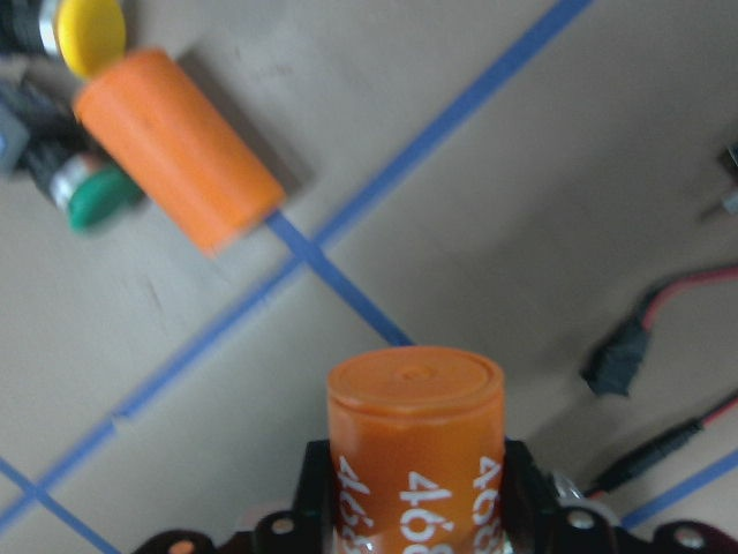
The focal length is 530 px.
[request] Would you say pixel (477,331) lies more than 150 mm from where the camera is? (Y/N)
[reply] Y
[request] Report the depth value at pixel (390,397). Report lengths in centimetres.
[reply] Pixel (390,397) sits about 13.1 cm away.
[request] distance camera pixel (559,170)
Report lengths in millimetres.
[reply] The camera is 243 mm from pixel (559,170).
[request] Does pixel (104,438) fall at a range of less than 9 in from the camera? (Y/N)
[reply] N
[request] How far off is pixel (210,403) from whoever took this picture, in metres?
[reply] Estimated at 0.298 m.
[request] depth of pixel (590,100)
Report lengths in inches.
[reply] Close to 9.1 in.
